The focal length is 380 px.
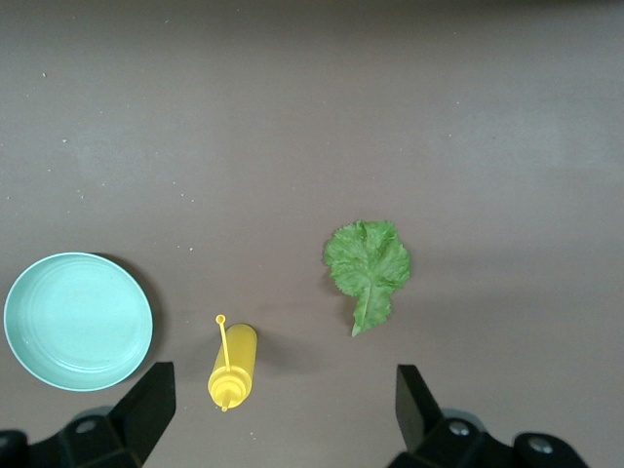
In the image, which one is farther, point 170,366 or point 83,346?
point 83,346

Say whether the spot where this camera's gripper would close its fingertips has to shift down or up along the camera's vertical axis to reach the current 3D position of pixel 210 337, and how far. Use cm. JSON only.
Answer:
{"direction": "down", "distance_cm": 9.0}

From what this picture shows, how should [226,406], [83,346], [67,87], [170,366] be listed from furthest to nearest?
[83,346], [67,87], [226,406], [170,366]

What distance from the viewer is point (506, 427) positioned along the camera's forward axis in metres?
0.590

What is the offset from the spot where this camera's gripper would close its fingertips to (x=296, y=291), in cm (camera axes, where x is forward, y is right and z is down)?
(38.6, -1.5, 2.1)

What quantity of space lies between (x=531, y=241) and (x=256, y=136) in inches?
16.89

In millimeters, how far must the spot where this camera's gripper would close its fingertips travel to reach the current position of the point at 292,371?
427

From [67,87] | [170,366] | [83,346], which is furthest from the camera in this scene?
[83,346]

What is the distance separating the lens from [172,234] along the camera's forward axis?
53.2cm

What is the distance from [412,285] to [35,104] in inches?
22.83

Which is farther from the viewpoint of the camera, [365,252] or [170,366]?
[365,252]

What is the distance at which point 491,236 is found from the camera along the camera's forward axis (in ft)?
1.813

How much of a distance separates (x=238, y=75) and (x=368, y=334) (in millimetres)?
412

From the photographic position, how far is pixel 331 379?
1.866 ft

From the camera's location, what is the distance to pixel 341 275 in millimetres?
540

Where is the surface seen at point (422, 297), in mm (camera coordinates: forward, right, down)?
(560, 161, 93)

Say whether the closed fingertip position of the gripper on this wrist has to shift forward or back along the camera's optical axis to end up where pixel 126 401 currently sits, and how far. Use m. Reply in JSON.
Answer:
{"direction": "back", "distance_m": 0.045}

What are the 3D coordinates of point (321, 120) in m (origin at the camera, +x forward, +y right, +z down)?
(0.522, 0.010, -0.159)

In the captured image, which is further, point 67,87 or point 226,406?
point 67,87

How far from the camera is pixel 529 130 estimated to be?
536 mm

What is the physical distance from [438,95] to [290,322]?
38.7 centimetres

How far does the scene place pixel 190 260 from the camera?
1.763 feet

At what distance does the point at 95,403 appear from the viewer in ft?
1.830

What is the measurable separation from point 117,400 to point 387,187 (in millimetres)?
508

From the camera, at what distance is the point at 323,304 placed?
554 millimetres

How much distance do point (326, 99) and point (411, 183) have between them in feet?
0.552

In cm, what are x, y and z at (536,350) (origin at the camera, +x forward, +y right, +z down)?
(57.7, 34.3, 17.7)
